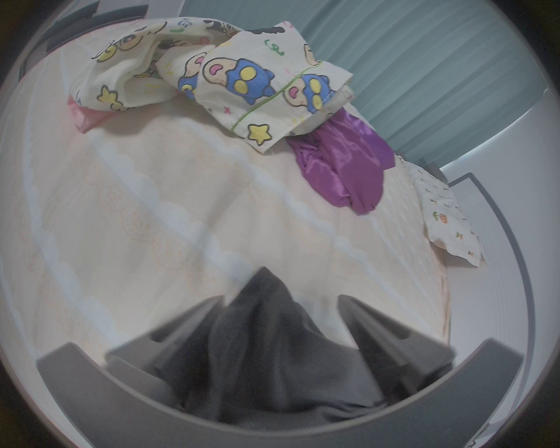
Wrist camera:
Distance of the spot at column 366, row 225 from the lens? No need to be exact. I'd estimate 20 centimeters.
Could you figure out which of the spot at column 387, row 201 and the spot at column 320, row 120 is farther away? Looks like the spot at column 387, row 201.
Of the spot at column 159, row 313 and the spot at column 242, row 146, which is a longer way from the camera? The spot at column 242, row 146, by depth.
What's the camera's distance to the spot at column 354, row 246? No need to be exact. 16 centimeters from the camera.
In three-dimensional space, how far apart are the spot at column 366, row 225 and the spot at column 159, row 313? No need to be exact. They're about 24 centimeters apart.
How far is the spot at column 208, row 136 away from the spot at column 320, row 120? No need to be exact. My estimate is 12 centimeters.
